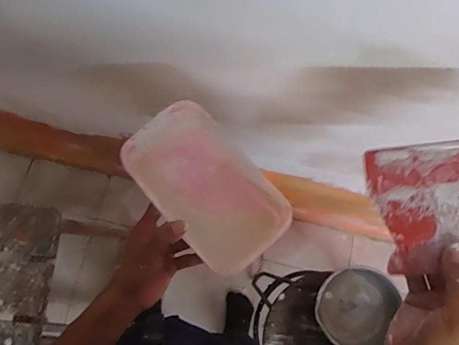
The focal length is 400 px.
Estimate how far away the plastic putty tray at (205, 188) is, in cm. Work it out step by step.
Edges: (147, 122), (264, 251)
Actual size ≈ 20.3 cm
Apparent size = sqrt((264 - 147)^2 + (251 - 122)^2) = 174 px
Distance from the camera = focal length * actual size / apparent size = 400 * 20.3 / 174 = 46.7 cm
